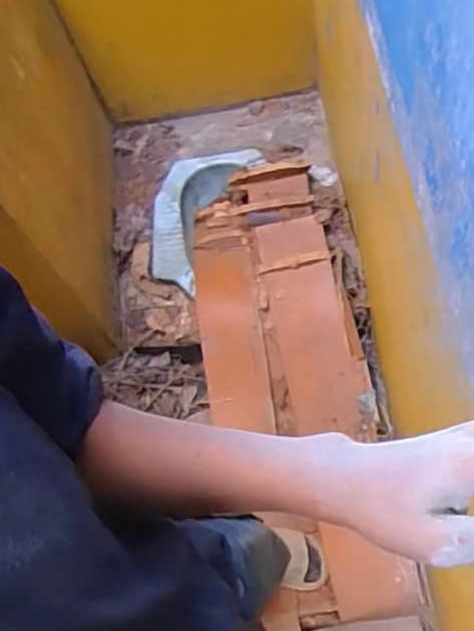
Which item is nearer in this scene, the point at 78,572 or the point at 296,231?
the point at 78,572

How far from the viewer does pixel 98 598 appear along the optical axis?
0.971 ft

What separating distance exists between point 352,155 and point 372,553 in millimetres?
1059

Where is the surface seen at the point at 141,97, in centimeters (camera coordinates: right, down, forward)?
(-27.4, -64.3, 194.9)

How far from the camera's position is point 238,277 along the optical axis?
1621 mm

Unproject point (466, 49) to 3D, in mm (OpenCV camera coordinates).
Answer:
(195, -225, 531)

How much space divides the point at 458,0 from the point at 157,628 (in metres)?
0.514

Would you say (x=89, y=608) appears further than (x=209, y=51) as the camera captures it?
No

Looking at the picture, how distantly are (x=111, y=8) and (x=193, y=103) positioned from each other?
0.355 meters

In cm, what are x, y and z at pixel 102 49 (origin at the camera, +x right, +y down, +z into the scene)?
(-35.9, -72.5, 181.3)

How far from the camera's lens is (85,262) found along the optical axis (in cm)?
148.7

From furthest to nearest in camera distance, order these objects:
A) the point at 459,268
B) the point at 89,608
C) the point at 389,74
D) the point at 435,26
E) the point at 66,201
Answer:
1. the point at 66,201
2. the point at 389,74
3. the point at 459,268
4. the point at 435,26
5. the point at 89,608

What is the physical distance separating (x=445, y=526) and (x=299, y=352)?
4.038 feet

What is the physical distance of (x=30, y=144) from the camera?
4.542 ft

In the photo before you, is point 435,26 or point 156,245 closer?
point 435,26

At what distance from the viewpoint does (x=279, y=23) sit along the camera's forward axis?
1.733m

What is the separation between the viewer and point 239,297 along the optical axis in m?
1.609

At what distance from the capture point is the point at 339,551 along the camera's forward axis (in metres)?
1.425

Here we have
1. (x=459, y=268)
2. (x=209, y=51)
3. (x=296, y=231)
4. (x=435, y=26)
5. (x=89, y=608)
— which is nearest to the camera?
(x=89, y=608)

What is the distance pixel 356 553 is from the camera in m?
1.417

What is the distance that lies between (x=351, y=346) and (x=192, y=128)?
0.855m

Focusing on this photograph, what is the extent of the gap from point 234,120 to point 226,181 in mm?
222

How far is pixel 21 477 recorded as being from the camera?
0.910 feet
